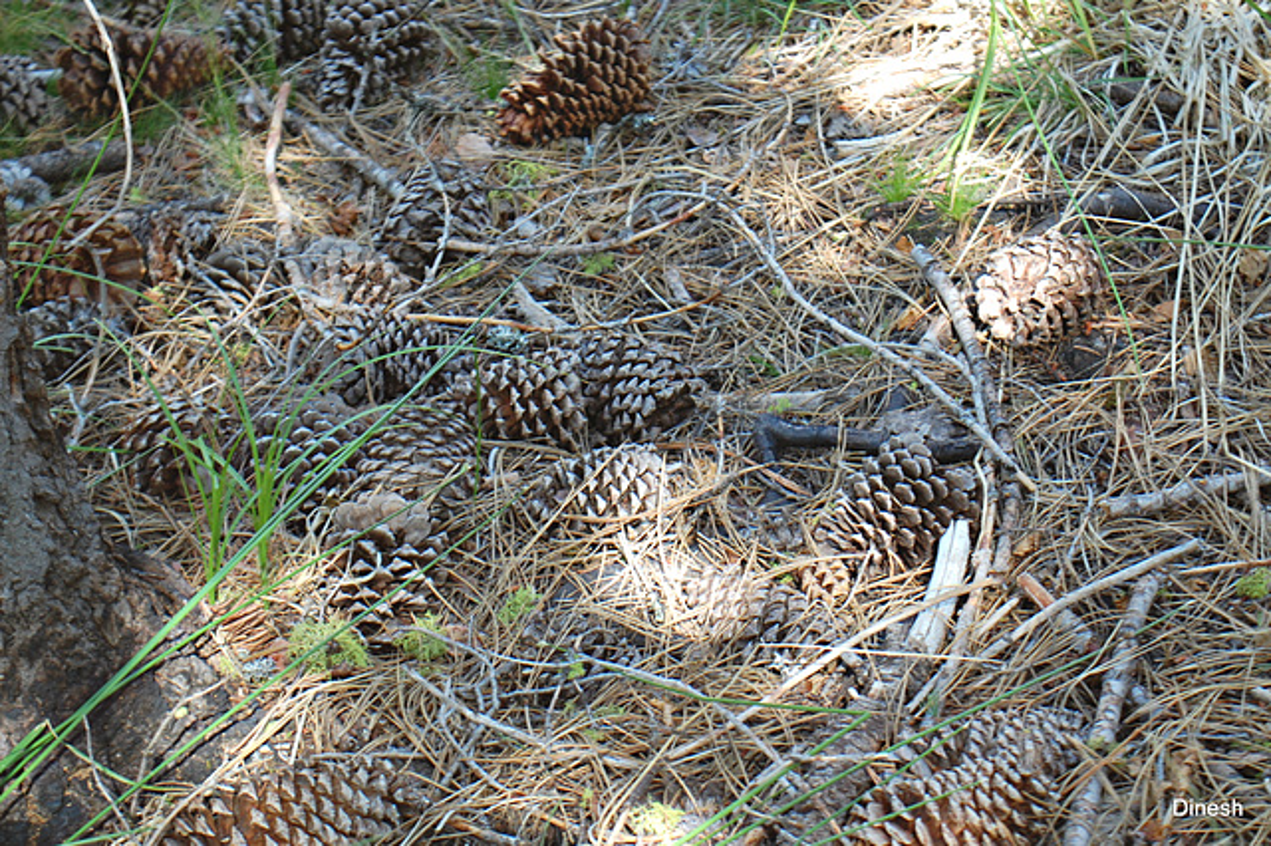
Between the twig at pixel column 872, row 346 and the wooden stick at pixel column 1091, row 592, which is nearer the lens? wooden stick
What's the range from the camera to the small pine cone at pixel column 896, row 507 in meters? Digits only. 0.867
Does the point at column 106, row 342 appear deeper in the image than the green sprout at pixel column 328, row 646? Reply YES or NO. YES
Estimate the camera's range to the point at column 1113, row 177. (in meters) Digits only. 1.035
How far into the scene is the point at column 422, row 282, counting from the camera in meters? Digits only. 1.112
